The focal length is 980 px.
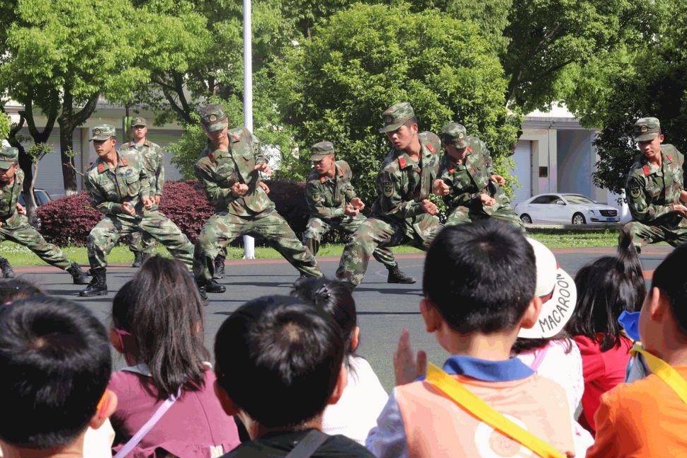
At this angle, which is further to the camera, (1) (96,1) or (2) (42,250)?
(1) (96,1)

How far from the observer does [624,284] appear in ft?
14.3

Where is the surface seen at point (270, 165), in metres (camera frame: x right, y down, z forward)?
(-2.03, -1.79, 27.39)

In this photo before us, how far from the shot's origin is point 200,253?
9884 millimetres

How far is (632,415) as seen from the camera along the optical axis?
260cm

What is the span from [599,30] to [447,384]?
99.8ft

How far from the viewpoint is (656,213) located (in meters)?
10.7

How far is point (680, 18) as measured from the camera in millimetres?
27365

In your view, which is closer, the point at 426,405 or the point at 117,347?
the point at 426,405

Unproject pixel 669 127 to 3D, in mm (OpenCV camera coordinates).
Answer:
(8861, -2752, 26392)

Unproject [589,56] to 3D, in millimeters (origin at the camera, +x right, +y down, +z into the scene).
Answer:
(8014, -5627, 31671)

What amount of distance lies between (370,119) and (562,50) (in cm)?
1022

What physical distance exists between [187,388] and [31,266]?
14811mm

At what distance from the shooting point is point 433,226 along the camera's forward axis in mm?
9534

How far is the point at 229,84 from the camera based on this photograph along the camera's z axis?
2948 cm

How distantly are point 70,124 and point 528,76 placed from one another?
15.1m

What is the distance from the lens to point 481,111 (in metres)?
24.8

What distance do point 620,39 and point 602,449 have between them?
3132cm

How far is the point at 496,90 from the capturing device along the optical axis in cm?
2528

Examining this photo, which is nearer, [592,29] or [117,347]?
[117,347]

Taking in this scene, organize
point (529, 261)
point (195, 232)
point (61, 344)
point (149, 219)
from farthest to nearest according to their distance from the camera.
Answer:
point (195, 232) → point (149, 219) → point (529, 261) → point (61, 344)

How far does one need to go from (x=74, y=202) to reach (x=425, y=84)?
8.99m

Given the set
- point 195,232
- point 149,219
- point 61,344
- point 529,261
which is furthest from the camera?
point 195,232
